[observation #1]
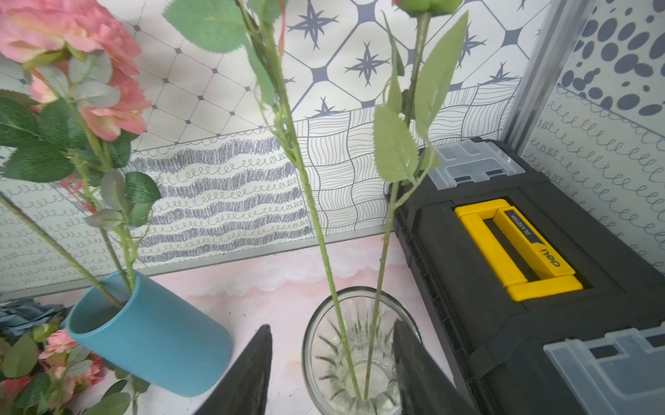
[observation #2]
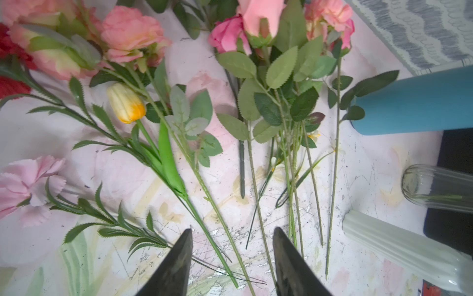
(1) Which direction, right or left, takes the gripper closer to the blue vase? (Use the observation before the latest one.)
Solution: left
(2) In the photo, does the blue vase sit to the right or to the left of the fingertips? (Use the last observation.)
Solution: right
